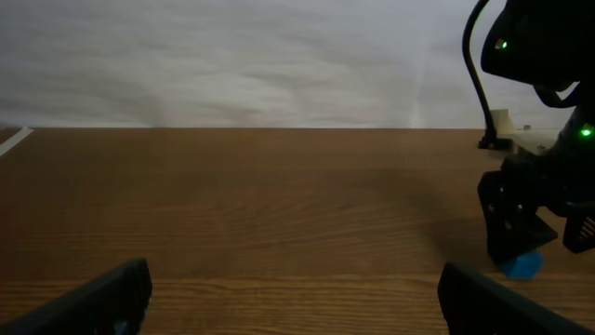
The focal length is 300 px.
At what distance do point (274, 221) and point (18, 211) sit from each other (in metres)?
0.337

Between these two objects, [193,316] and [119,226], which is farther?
[119,226]

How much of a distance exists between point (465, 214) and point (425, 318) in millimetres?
184

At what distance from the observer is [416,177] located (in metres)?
0.476

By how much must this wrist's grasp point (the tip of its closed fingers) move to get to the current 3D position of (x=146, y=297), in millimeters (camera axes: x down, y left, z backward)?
(7, 48, -2)

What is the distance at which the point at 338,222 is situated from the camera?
1.256 ft

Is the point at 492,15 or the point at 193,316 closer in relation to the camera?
the point at 193,316

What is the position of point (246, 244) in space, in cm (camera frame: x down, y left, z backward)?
(8.8, 5.1, -34.9)

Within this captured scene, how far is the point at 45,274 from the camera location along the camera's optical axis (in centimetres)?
30.8

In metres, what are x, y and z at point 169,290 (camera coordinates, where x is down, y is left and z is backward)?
(0.120, 0.119, -0.294)

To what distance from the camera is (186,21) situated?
1.749 feet

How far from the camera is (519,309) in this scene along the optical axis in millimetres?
65

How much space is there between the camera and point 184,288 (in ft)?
0.971

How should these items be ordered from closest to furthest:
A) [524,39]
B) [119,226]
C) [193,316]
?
[524,39]
[193,316]
[119,226]

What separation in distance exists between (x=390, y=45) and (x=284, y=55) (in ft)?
0.652

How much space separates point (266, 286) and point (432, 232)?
21.4 centimetres

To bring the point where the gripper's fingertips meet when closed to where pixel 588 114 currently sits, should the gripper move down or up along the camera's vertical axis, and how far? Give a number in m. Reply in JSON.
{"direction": "up", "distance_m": 0.074}

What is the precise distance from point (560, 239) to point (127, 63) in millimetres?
723

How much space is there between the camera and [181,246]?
344 millimetres

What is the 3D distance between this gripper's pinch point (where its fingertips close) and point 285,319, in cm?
19.9

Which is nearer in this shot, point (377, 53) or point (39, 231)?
point (39, 231)

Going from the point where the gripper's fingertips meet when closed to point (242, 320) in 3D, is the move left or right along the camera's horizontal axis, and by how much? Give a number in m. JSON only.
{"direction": "left", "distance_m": 0.044}

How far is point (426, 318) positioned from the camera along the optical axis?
10.65 inches

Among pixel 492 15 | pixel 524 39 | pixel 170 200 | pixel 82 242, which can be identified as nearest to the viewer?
pixel 524 39

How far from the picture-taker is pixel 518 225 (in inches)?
10.03

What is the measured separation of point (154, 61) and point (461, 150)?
1.966 feet

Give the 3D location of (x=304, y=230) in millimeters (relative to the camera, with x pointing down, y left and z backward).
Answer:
(76, -17, -370)
